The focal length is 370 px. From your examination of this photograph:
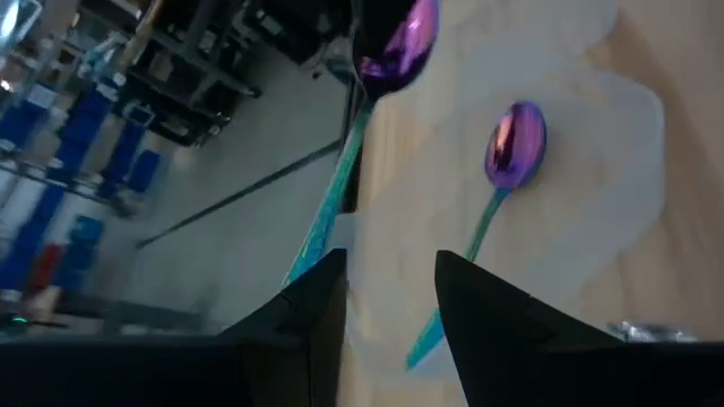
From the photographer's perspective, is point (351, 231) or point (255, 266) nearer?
point (351, 231)

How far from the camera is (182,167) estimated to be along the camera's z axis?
13.858 feet

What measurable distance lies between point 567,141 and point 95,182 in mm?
5290

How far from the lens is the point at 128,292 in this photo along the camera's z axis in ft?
12.118

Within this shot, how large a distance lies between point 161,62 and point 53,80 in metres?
1.801

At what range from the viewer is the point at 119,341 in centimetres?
3.6

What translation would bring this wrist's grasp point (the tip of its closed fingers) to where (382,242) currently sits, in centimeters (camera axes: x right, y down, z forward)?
(0.7, 1.4, 23.7)

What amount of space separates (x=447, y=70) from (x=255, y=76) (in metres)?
3.722

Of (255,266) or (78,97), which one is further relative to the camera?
(78,97)

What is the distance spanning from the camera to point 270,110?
119.47 inches

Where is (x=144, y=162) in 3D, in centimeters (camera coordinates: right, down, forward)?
(-278.2, -56.5, 459.1)

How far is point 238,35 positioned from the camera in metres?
3.844

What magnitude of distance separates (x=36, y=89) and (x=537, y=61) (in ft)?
17.953

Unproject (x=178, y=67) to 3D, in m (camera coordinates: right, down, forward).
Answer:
(-1.754, -1.316, 3.419)

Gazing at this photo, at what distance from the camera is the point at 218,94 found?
3617 millimetres

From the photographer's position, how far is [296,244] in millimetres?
1990

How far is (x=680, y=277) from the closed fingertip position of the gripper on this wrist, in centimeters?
17.2

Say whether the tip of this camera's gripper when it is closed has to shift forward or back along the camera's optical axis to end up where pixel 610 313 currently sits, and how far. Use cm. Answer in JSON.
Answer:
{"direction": "forward", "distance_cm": 9.2}

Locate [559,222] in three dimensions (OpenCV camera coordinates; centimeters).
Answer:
(12.8, 1.0, 24.0)

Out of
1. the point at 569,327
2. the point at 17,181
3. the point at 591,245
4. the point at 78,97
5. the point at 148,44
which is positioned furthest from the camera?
the point at 78,97

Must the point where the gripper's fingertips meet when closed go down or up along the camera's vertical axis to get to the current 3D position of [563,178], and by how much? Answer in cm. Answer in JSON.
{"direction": "up", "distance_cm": 3.9}

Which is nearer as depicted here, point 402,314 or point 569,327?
point 569,327

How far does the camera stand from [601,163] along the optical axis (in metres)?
0.235

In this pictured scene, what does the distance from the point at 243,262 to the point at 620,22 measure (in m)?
2.326

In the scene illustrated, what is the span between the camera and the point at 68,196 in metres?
4.176

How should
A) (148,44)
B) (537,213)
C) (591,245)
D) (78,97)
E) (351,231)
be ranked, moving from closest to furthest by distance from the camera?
(591,245), (537,213), (351,231), (148,44), (78,97)

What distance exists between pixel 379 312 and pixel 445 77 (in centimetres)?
24.0
